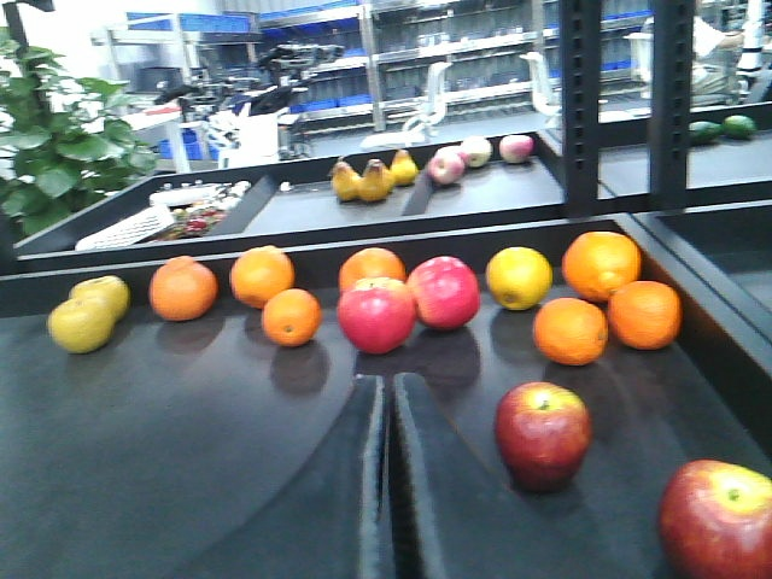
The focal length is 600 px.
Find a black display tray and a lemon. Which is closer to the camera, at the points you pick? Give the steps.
Black display tray: pixel (148, 431), depth ≈ 65.5 cm
Lemon: pixel (519, 274), depth ≈ 76.8 cm
Comparison: 65.5 < 76.8
Closer to the camera: black display tray
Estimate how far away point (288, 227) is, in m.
1.36
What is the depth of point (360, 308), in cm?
70.9
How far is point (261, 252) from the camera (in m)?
0.92
